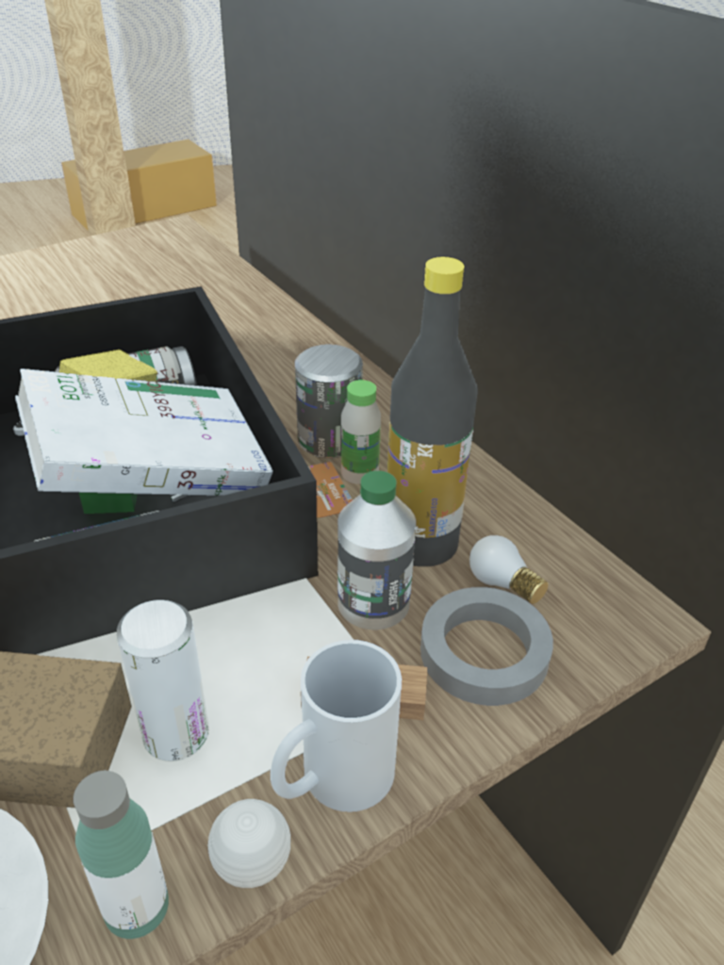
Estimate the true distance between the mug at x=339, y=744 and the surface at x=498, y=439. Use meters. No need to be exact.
Best guess: 0.62 m.

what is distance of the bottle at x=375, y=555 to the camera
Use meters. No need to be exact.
The camera is 0.72 m from the bottle at x=375, y=555.

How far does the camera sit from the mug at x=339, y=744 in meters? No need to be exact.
Somewhere near 0.59 m.

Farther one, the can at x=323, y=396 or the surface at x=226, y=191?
I think the surface at x=226, y=191.

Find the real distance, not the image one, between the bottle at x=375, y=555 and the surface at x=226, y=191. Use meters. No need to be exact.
It's about 3.39 m.

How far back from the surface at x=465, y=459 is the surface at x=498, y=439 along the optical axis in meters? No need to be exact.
Close to 0.35 m.

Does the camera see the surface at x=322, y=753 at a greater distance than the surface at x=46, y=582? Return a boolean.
false

